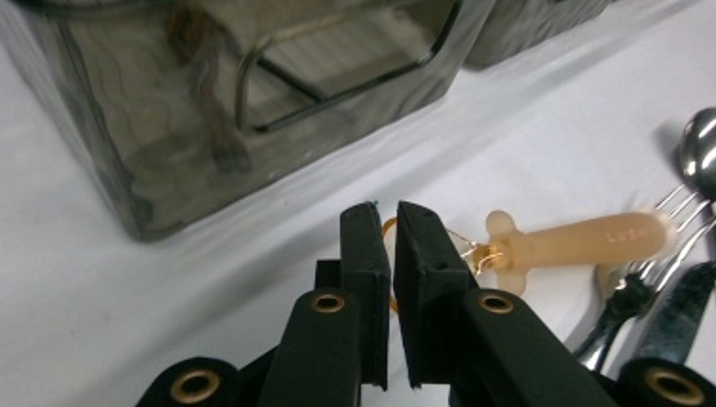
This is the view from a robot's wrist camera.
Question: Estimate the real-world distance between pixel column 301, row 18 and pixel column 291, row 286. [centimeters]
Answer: 7.7 cm

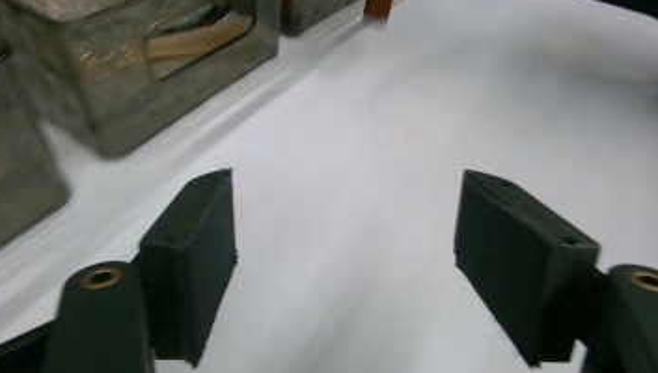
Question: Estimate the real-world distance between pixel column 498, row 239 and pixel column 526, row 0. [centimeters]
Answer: 43.7 cm

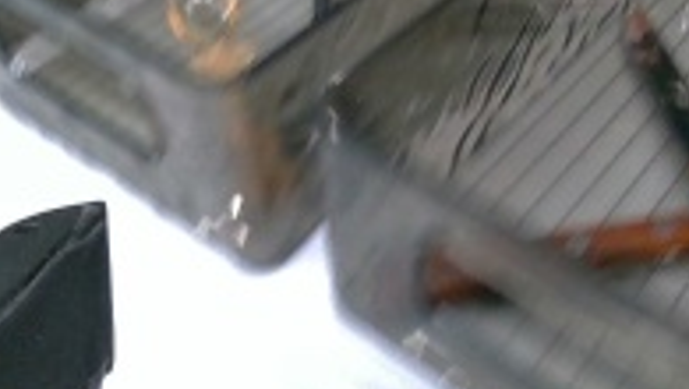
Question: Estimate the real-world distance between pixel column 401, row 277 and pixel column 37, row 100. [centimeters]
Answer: 15.6 cm

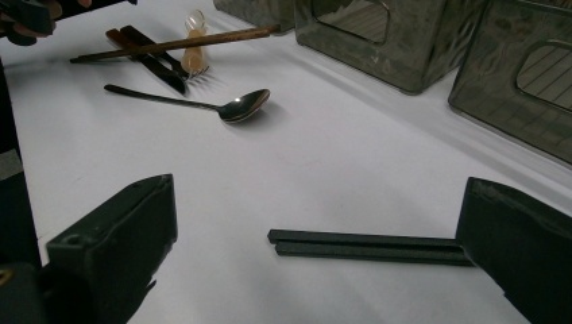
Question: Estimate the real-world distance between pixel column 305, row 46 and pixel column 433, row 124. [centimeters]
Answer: 15.9 cm

